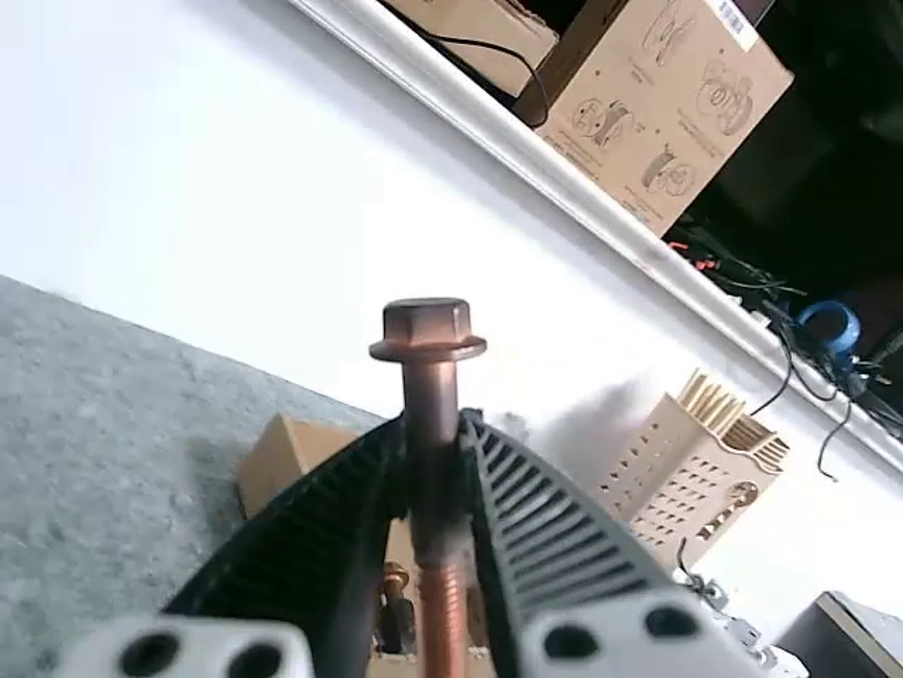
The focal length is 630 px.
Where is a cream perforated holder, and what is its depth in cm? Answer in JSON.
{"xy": [697, 465], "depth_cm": 58.0}
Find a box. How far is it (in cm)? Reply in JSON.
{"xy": [659, 85], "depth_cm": 55.8}
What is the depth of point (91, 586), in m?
0.250
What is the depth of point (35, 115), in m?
0.367
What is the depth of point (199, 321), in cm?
46.3
